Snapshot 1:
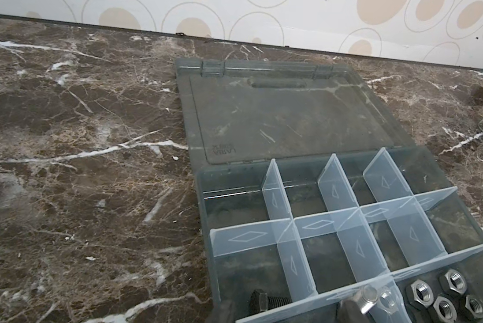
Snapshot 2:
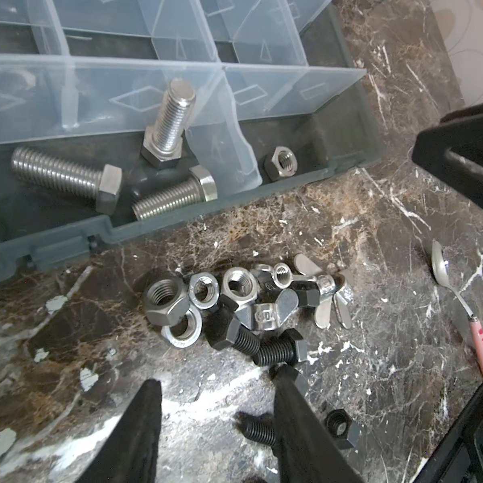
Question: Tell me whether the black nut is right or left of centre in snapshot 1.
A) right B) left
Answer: A)

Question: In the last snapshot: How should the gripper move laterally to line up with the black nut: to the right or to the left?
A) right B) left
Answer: A)

